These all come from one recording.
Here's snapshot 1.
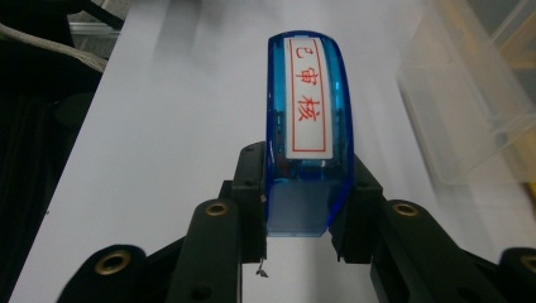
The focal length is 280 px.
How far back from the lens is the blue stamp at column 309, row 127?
6.9 centimeters.
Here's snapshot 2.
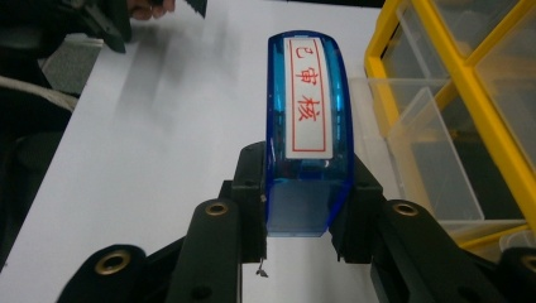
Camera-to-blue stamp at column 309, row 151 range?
6.9 centimeters.
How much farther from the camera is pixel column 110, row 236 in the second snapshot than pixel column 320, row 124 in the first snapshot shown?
17.0 centimeters.
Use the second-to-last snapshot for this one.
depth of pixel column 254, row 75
26.5 centimeters.
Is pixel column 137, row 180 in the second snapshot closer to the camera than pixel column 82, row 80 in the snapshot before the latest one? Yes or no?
Yes.
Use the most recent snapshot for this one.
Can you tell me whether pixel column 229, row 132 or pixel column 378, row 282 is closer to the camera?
Pixel column 378, row 282.
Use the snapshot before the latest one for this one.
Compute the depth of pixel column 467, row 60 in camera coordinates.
14.1 centimeters.
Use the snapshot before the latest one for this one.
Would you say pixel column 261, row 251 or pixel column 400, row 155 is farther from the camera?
Pixel column 400, row 155.
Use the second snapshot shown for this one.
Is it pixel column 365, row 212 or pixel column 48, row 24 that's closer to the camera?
Pixel column 365, row 212.
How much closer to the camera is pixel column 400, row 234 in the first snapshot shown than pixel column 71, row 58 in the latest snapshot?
110.0 centimeters.
